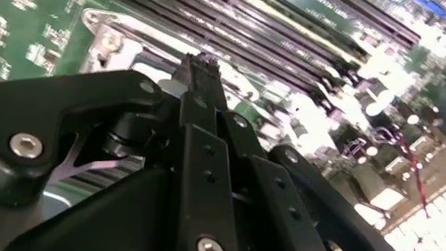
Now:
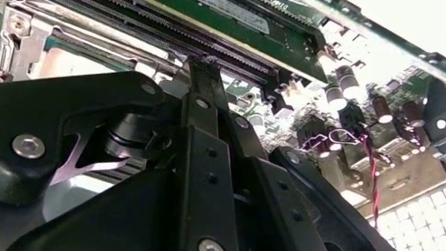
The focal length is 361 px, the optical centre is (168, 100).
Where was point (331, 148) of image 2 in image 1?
[368, 152]
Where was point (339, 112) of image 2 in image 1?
[373, 118]
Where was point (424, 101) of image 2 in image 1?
[437, 106]
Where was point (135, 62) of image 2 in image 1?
hidden
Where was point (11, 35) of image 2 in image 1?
[98, 55]
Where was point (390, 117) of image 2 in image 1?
[416, 117]
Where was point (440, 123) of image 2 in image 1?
out of view
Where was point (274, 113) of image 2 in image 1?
[328, 115]
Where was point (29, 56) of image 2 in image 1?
hidden
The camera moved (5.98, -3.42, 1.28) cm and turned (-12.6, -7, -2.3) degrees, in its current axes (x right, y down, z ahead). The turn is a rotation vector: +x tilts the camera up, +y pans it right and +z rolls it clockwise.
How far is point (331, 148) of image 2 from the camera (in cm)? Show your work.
In image 1: (368, 152)
Lens distortion: small
With the camera's turn undone = (368, 152) rotated by (12.6, 7, 2.3) degrees = (427, 83)
Shift in x = 427 − 331 = 96 px
Pixels from centre = 427 − 168 = 259 px
Depth = (focal length × move right − pixels from centre × move ahead) ÷ shift = (361 × 5.98 − 259 × 1.28) ÷ 96 = (2158.78 − 331.52) ÷ 96 = 1827.26 ÷ 96 = 19.0 cm
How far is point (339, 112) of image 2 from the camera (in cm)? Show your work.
In image 1: (373, 118)
Lens distortion: small
With the camera's turn undone = (373, 118) rotated by (12.6, 7, 2.3) degrees = (440, 46)
Shift in x = 440 − 339 = 101 px
Pixels from centre = 440 − 168 = 272 px
Depth = (focal length × move right − pixels from centre × move ahead) ÷ shift = (361 × 5.98 − 272 × 1.28) ÷ 101 = (2158.78 − 348.16) ÷ 101 = 1810.62 ÷ 101 = 17.9 cm
